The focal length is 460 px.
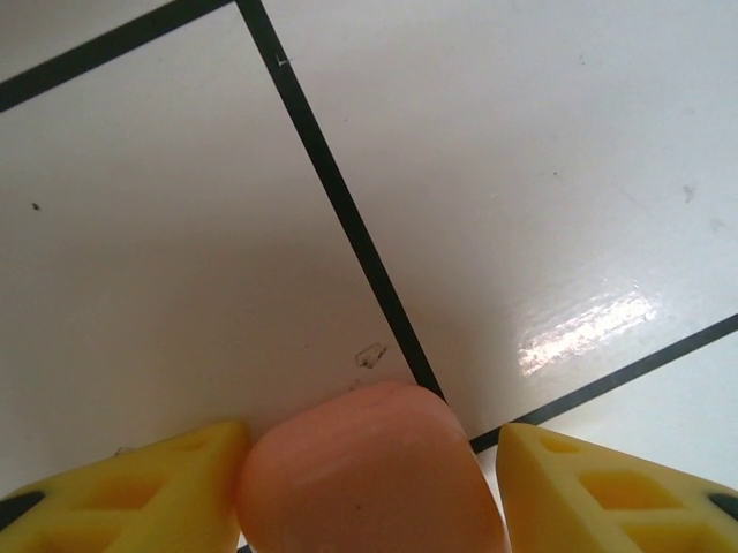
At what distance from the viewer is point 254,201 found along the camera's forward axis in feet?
0.273

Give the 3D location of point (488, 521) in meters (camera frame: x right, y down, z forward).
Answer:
(0.021, 0.042, 0.078)

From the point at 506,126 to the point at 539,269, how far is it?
2.9 centimetres

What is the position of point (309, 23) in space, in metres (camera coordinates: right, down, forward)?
(-0.010, -0.043, 0.077)

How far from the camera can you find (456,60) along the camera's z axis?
8.1 centimetres

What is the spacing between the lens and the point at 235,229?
0.084m

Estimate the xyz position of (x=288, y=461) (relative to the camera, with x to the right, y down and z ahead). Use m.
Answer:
(-0.013, 0.029, 0.073)

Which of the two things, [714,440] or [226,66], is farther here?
[714,440]

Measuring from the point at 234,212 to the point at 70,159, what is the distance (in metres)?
0.029

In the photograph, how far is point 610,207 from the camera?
9.0 cm

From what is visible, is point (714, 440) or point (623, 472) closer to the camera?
point (623, 472)

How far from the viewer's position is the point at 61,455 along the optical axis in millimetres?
91

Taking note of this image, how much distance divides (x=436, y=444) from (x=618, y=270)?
0.177 feet

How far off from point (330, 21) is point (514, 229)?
51 millimetres

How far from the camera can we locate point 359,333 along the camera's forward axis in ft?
0.299

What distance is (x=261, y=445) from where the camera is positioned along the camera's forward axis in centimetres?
7.8

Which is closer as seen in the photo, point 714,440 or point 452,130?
point 452,130

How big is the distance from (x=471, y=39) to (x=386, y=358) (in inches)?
2.43

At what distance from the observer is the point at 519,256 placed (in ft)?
0.298

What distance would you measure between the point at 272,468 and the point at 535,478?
4.2 cm

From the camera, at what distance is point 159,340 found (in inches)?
3.45
